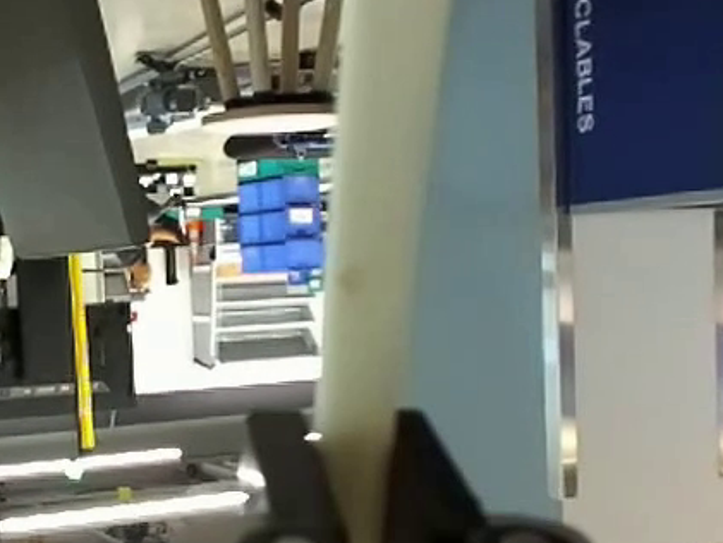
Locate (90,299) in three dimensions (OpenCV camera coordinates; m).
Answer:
(-1.550, 0.154, 7.111)

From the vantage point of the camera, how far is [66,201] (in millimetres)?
1389

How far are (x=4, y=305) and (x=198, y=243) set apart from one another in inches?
46.59

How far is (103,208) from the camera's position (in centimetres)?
133.5

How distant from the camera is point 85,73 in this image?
4.192 ft

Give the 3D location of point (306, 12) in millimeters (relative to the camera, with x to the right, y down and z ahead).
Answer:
(-162, -708, 3564)

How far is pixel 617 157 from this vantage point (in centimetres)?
243.8

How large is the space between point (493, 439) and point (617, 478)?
263 millimetres

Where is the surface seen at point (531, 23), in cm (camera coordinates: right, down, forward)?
(31.5, -48.0, 262.2)

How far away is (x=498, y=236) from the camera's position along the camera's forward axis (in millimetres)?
2760

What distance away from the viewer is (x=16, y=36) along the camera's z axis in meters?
1.344

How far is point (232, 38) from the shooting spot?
3721mm

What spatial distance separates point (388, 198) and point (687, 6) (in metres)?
2.229

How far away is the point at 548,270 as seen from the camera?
263.3cm

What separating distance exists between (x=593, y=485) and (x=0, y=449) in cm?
524.0

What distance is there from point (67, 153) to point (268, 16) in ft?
7.476

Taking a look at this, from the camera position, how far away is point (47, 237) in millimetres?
1463

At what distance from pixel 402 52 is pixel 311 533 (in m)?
0.053
